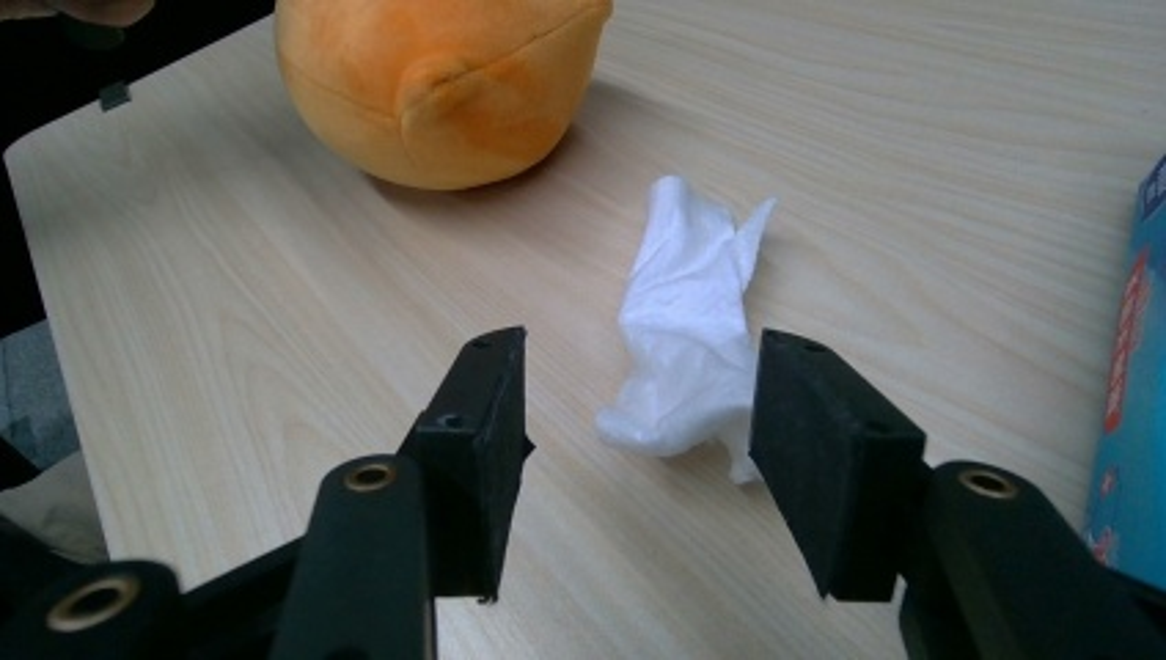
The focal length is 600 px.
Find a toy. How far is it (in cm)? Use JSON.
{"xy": [435, 83], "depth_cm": 21.5}
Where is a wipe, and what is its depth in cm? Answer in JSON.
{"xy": [683, 405], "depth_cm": 15.8}
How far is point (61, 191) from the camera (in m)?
0.385
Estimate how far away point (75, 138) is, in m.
0.436
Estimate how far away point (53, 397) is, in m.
1.285
